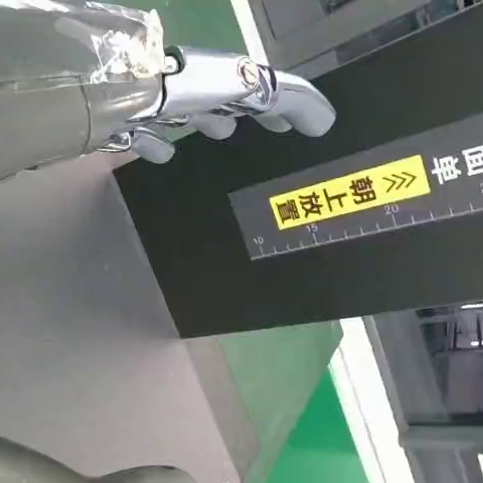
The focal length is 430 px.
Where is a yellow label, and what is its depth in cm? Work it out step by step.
Position in the image: (388, 183)
Edges: (273, 214), (426, 173)
Size in pixels = √((426 − 273)² + (214 − 173)²) = 158 px
Physical size ≈ 9.3 cm
Distance = focal length × physical size ÷ size in pixels = 430 × 9.3 ÷ 158 = 25.3 cm
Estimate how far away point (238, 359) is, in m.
0.441
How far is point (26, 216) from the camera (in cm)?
26.8
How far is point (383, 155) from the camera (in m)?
0.237
